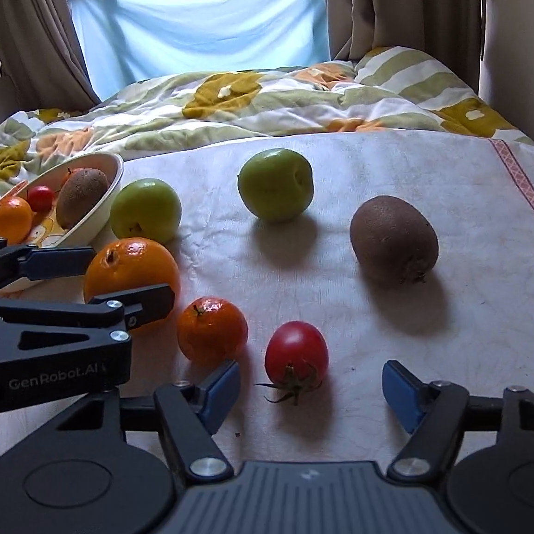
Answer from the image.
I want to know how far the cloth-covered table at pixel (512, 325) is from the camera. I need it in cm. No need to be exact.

About 18 cm.

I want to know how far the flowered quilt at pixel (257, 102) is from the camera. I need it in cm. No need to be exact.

About 79 cm.

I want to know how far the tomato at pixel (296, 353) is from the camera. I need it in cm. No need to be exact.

About 15 cm.

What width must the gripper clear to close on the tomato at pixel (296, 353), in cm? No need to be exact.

About 3 cm.

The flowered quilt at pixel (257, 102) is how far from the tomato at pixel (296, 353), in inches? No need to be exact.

About 32 in.

